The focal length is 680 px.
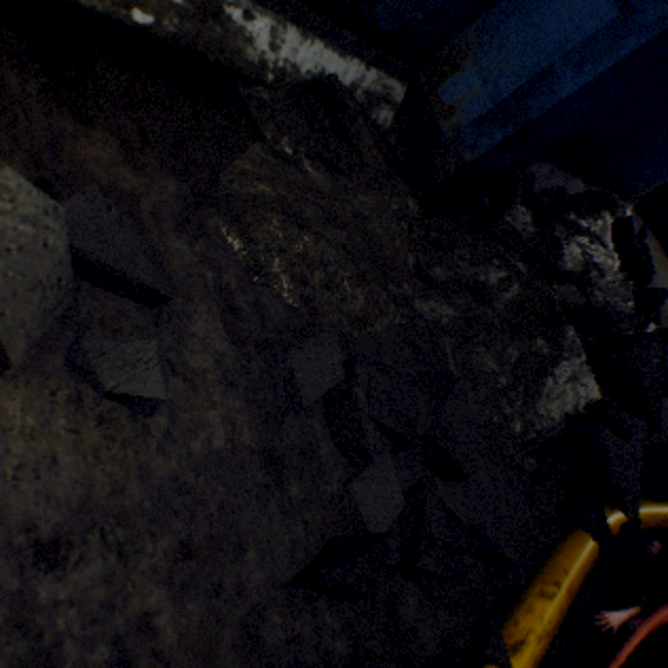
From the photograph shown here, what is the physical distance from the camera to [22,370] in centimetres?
77

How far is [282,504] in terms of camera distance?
38.5 inches

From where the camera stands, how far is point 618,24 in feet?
4.32

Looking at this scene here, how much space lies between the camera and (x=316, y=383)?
3.51 feet

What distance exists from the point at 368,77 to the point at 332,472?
3.13ft

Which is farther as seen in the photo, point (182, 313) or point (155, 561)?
point (182, 313)

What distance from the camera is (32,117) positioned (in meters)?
0.94

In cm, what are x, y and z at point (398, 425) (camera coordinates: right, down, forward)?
(11, 16, 117)

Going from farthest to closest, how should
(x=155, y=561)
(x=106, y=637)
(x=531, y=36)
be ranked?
(x=531, y=36) → (x=155, y=561) → (x=106, y=637)

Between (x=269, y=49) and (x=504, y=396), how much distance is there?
91cm

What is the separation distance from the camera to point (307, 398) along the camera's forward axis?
105 centimetres

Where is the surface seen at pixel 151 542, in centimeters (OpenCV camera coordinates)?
(-22, 25, 80)

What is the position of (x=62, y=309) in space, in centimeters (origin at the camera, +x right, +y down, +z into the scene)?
(-33, -3, 80)

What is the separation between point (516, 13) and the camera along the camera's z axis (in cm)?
149

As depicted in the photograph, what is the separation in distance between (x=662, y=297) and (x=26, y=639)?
6.18 feet

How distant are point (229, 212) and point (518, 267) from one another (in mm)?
925

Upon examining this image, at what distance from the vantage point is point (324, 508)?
1.04 m

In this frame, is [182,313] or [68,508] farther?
[182,313]

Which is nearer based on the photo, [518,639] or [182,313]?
[182,313]

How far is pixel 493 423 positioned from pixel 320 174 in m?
0.67

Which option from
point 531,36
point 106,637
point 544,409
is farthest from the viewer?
point 544,409

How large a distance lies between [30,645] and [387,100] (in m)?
1.38

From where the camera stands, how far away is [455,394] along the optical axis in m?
1.38
